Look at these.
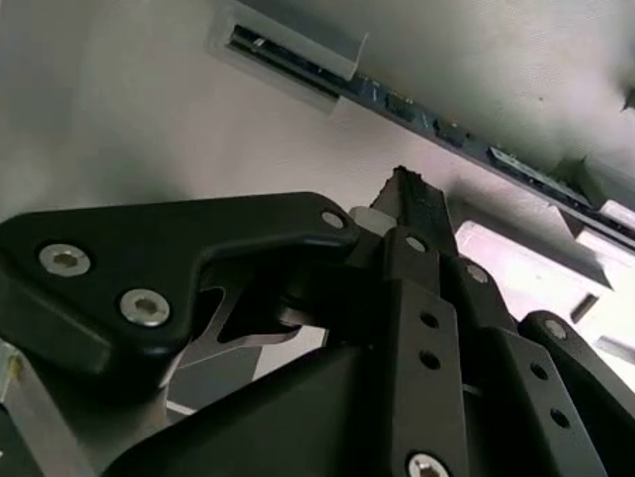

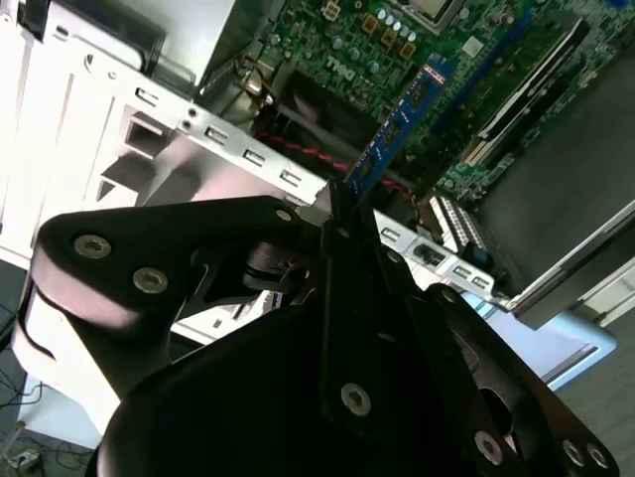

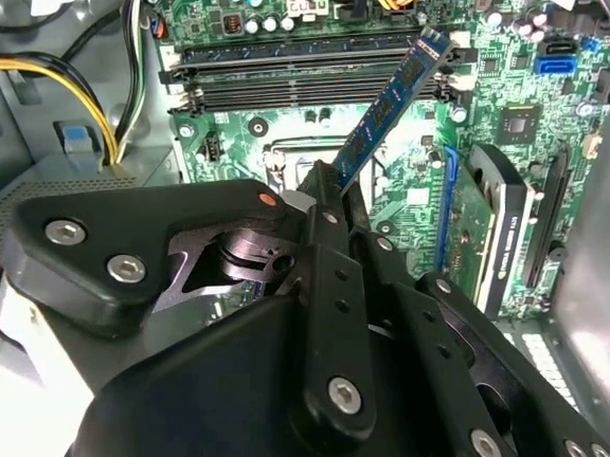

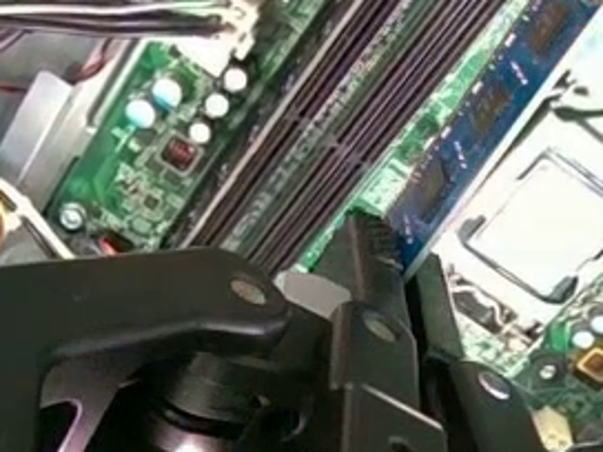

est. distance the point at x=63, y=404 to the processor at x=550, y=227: 7 inches
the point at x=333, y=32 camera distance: 9 inches
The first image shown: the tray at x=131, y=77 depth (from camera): 7 inches
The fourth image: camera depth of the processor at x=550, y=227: 10 inches
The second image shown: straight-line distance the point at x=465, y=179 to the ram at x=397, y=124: 10 inches
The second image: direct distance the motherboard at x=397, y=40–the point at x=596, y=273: 9 inches
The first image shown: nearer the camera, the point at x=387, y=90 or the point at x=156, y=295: The point at x=156, y=295
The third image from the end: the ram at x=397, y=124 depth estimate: 6 inches
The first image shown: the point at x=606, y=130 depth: 6 inches
